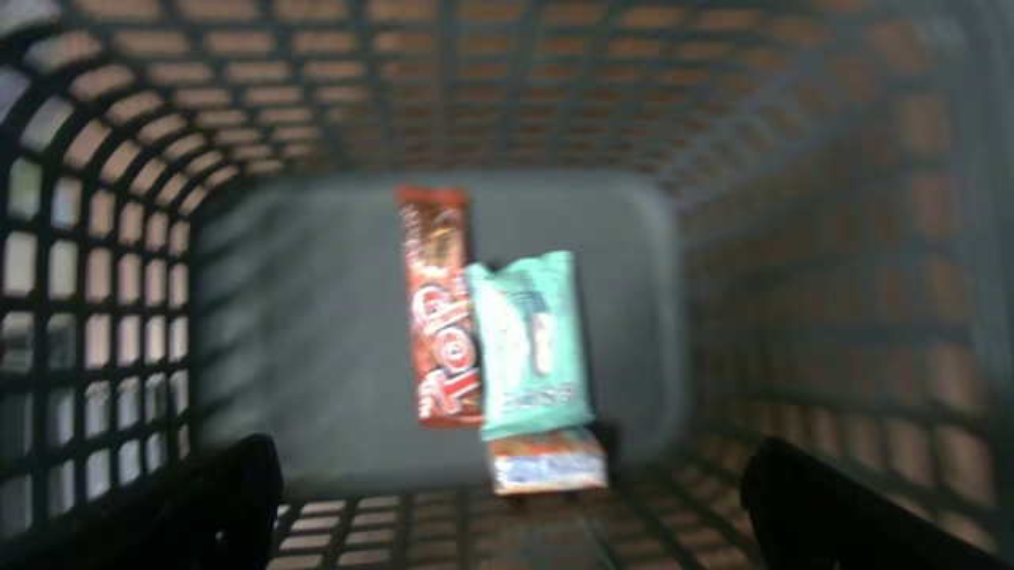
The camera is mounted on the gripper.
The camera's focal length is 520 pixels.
Question: Assuming the axes x right, y forward, z up, what is the location of the teal packet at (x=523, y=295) in cm relative to the camera?
Answer: (1.0, 38.1, -0.7)

